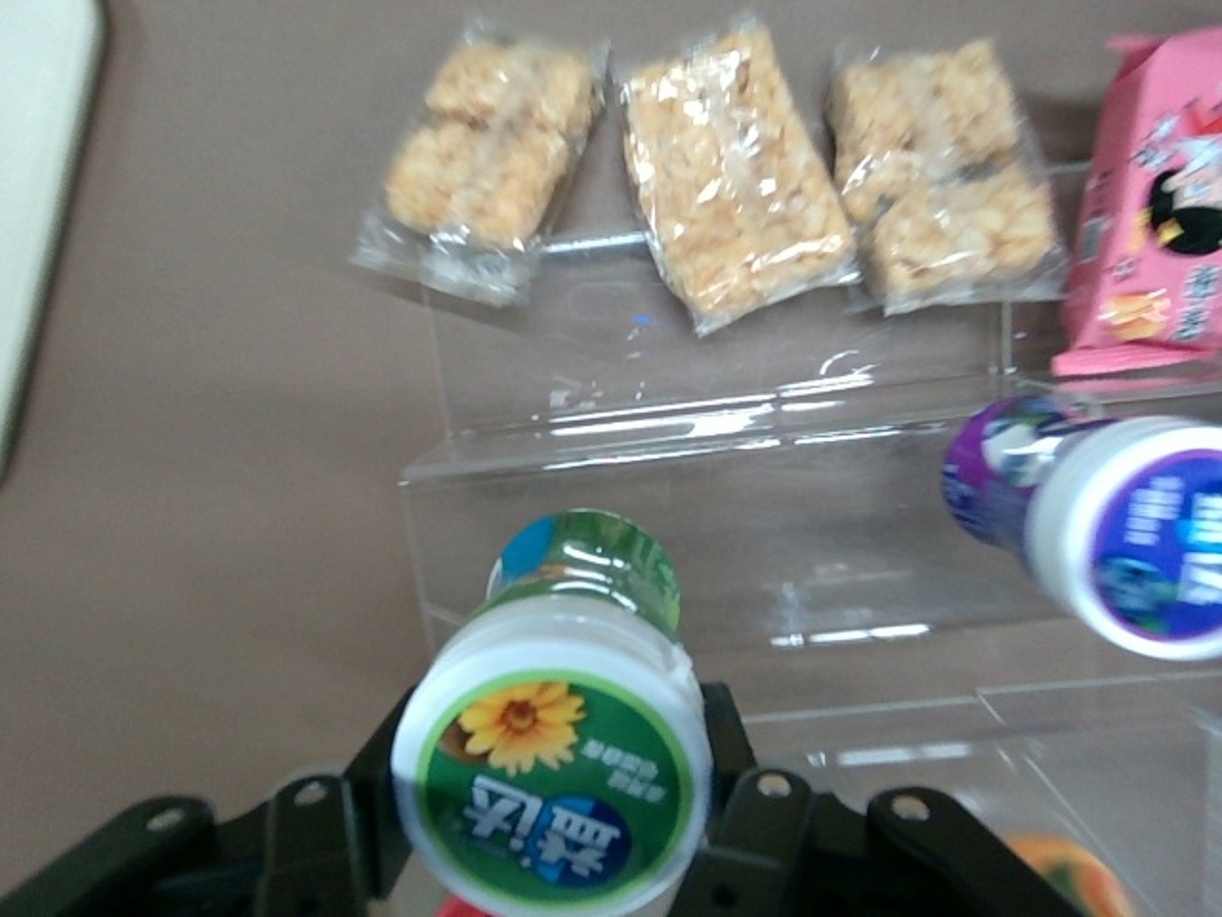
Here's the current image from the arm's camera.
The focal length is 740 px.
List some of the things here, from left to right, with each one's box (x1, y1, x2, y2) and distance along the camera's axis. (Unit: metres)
wrapped rice cracker snack: [353, 21, 605, 306]; 0.278 m
clear acrylic display stand: [403, 109, 1222, 915]; 0.334 m
wrapped rice cracker snack: [622, 21, 857, 336]; 0.278 m
wrapped rice cracker snack: [829, 40, 1065, 313]; 0.272 m
orange round package: [1006, 833, 1138, 917]; 0.183 m
pink snack bag: [1052, 27, 1222, 376]; 0.253 m

